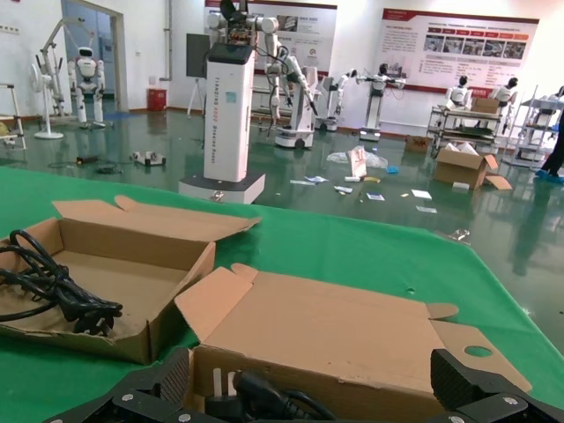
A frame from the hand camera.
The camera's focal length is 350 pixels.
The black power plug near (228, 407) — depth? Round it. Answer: 10 inches.
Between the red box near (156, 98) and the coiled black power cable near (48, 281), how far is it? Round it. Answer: 279 inches.
